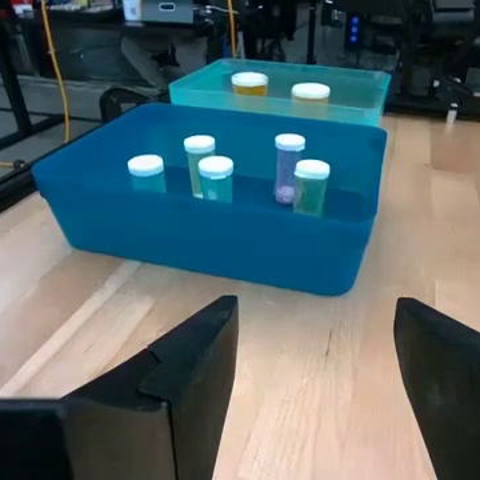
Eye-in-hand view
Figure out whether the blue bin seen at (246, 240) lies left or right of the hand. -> Left.
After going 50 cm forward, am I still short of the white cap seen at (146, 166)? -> No.
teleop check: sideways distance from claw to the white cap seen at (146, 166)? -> Left: 11 cm.
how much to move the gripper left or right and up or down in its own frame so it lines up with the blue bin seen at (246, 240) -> Left: 3 cm / down: 4 cm.
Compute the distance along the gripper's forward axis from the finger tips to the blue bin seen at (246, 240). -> 19 cm.
